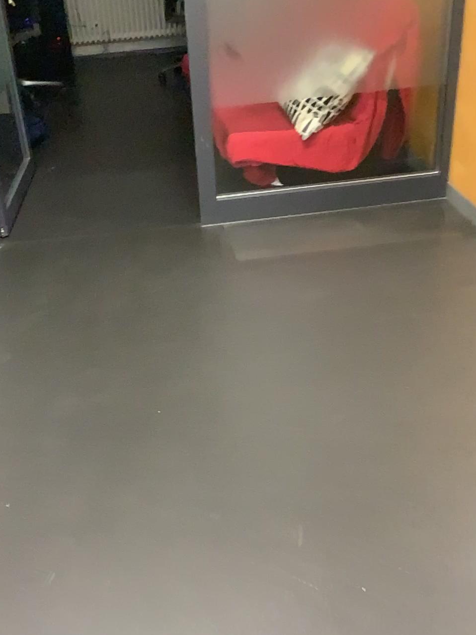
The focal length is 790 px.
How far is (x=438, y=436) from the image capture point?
7.17 feet

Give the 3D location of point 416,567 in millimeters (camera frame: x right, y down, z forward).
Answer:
(403, 565, 1785)

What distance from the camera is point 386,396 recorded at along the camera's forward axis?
7.76ft

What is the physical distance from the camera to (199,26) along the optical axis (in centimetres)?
317

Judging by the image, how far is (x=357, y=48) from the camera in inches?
132

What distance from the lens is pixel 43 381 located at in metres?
2.53

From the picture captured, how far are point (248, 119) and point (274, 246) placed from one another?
24.0 inches

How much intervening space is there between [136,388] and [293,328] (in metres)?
0.60

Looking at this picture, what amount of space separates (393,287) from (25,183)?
214 centimetres

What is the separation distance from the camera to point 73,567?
1829 mm

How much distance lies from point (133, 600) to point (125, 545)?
176 mm

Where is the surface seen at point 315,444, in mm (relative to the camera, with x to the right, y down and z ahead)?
(215, 351, 2186)

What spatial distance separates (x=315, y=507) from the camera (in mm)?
1970

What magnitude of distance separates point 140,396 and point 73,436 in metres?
0.26

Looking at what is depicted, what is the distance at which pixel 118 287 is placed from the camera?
10.1ft

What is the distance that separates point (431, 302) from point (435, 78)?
121 cm

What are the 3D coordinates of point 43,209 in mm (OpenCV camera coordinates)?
(-936, -520, 3800)

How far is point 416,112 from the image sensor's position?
3666 millimetres
